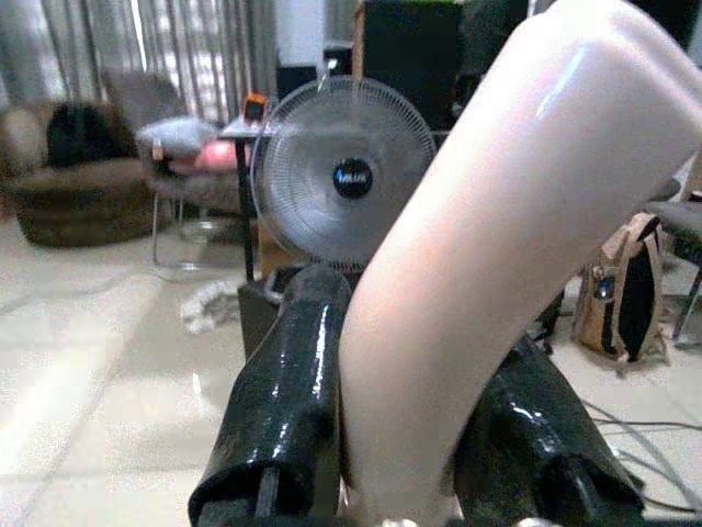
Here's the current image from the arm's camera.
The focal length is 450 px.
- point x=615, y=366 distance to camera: 128 cm.
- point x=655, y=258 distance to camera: 121 cm.
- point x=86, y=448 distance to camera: 100 cm.
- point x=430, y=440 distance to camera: 6 cm.
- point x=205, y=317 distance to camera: 147 cm.
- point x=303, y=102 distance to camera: 95 cm.
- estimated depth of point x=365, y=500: 7 cm.
